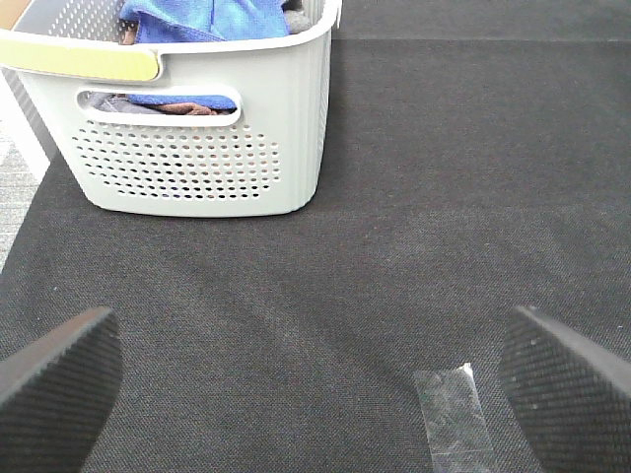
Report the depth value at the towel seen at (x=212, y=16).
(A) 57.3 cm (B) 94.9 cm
A
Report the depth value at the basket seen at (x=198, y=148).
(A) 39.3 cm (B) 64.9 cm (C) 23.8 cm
A
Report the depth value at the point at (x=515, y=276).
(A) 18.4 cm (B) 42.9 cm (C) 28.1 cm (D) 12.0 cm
B
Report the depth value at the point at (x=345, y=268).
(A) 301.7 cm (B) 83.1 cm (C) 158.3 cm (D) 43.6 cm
D
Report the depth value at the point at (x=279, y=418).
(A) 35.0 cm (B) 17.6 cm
A
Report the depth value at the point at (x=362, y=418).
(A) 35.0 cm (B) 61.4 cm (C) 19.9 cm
A
